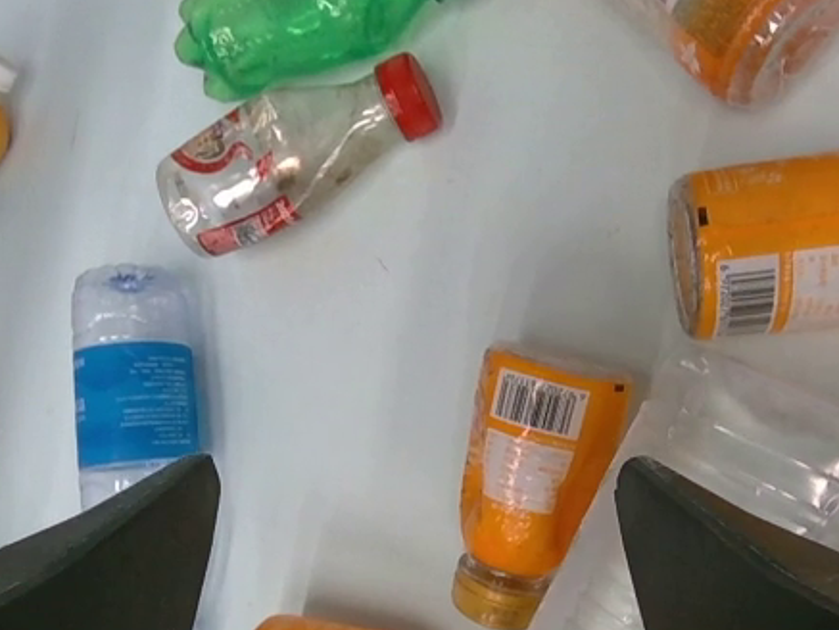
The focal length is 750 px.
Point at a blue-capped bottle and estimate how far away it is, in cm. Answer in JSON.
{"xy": [133, 323], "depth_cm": 40.3}
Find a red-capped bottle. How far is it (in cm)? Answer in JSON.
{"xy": [287, 150], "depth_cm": 38.0}
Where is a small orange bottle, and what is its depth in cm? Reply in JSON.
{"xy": [551, 415], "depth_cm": 28.7}
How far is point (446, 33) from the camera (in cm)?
38.8
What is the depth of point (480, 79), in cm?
37.8
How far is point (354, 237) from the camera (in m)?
0.403
